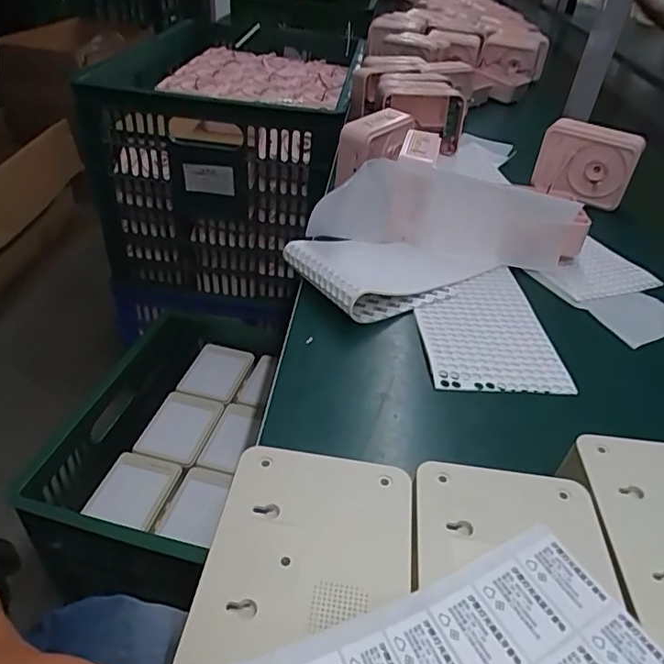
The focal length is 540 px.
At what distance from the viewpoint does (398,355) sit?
48.2cm

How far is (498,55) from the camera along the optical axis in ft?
4.028

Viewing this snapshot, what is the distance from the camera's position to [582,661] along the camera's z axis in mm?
246

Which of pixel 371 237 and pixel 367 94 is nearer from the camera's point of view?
pixel 371 237

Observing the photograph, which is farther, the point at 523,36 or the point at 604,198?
the point at 523,36

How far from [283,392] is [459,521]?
7.73 inches

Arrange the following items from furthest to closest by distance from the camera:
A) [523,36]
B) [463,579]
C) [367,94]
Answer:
[523,36] → [367,94] → [463,579]

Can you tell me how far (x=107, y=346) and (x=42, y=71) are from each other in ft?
2.877

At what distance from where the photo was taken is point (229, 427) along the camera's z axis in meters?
0.885

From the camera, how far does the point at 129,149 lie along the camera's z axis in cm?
90.6

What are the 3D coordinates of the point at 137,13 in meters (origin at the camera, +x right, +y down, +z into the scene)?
(-0.843, -1.379, 2.320)

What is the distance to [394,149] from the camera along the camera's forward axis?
71.0 cm

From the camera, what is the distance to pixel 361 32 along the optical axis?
1.234 metres

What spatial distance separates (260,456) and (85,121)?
0.786 meters

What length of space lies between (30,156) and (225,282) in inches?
37.43

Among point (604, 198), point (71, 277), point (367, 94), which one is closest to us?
point (604, 198)

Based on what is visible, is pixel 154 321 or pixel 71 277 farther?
pixel 71 277

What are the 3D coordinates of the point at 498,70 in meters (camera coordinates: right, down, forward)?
(0.377, -0.593, 1.219)

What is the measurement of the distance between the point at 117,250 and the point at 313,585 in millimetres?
924

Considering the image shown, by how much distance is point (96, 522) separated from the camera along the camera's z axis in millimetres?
676

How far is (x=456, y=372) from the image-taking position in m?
0.464

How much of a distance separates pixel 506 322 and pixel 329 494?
0.296 metres

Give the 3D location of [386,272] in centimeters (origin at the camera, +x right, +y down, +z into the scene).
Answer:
(6.2, -6.8, 61.5)
